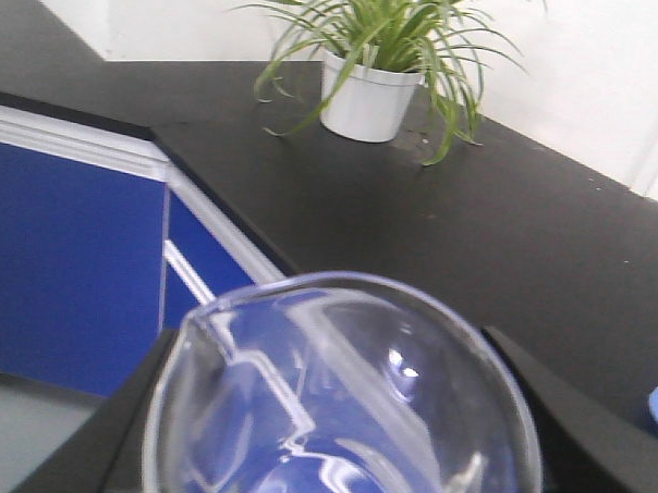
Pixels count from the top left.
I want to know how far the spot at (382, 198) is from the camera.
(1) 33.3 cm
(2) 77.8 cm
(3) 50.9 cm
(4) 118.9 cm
2
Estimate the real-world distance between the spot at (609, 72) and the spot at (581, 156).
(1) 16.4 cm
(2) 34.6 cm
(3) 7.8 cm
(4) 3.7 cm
1
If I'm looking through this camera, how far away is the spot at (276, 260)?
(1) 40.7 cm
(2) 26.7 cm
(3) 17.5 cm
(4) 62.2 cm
4
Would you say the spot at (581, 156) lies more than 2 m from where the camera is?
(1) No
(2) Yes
1
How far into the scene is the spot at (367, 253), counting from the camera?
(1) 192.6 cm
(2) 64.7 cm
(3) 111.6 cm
2
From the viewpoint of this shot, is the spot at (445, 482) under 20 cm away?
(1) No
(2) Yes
2
